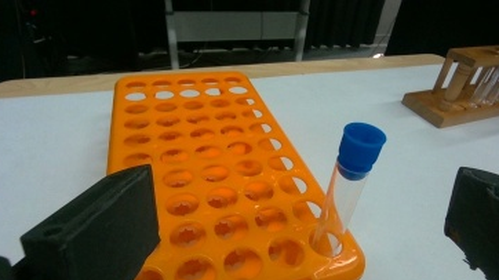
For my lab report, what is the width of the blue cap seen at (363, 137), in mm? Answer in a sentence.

To fit around the blue cap seen at (363, 137), the fingers should spread 15 millimetres.

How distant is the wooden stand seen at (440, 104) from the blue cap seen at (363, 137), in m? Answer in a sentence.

The segment joining the blue cap seen at (363, 137) and the wooden stand seen at (440, 104) has a length of 0.31 metres.

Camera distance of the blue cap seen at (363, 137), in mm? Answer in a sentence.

The estimated depth of the blue cap seen at (363, 137) from the camera is 119 millimetres.

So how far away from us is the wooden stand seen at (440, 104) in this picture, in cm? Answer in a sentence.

In this image, the depth of the wooden stand seen at (440, 104) is roughly 37 centimetres.

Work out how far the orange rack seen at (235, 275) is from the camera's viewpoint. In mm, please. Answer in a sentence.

The orange rack seen at (235, 275) appears at a camera distance of 142 millimetres.

